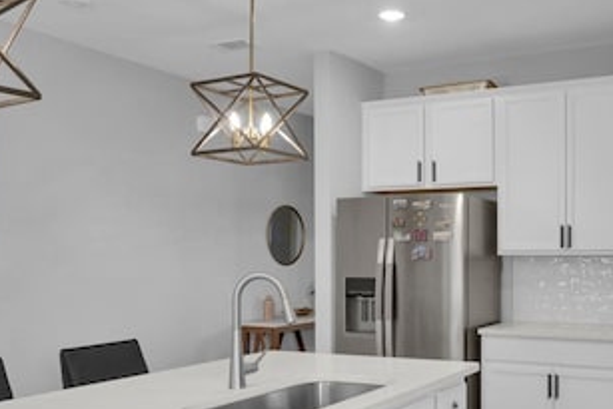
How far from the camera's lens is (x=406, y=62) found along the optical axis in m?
4.95

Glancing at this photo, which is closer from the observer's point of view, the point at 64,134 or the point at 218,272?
the point at 64,134

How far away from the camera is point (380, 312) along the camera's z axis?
4.24 m

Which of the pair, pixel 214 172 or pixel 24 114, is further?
pixel 214 172

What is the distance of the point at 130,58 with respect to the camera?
16.6ft

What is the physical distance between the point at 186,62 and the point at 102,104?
652 mm

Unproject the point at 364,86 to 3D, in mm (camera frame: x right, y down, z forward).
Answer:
(429, -838, 5039)

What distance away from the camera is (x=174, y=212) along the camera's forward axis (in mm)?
5361

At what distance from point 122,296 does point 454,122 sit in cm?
250

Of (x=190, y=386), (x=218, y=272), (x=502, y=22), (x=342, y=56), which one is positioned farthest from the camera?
(x=218, y=272)

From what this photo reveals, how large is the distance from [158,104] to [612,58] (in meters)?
3.18

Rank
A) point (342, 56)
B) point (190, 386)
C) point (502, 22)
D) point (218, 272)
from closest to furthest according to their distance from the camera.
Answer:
point (190, 386) → point (502, 22) → point (342, 56) → point (218, 272)

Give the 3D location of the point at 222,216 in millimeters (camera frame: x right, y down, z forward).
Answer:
(-649, 107, 5780)

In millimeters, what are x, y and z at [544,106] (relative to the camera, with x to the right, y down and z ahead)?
(1446, -600, 4096)

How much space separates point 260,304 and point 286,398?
12.2 ft

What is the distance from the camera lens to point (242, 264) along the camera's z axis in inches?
234

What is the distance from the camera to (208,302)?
557 centimetres

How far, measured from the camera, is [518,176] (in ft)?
13.7

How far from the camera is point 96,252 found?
15.6 feet

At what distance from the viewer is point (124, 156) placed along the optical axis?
5004 mm

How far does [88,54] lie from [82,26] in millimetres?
427

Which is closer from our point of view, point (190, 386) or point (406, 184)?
point (190, 386)

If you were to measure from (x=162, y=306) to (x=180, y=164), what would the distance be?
1063 millimetres
